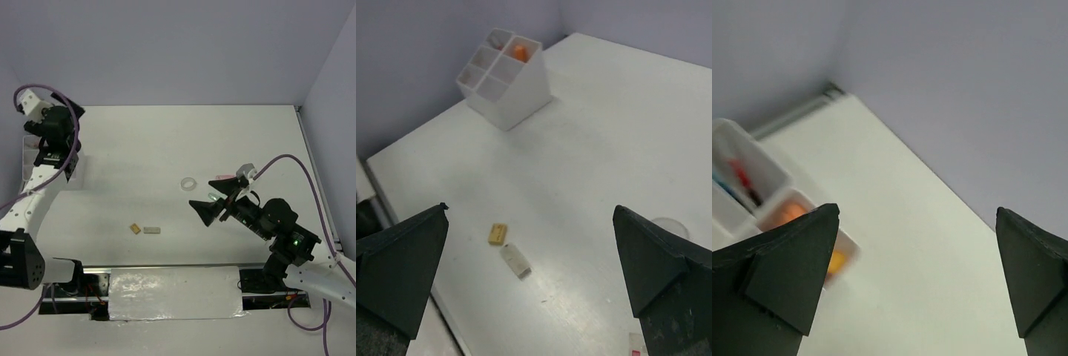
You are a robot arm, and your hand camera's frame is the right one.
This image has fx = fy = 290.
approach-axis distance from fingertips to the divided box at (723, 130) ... 14 centimetres
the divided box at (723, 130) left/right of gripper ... left
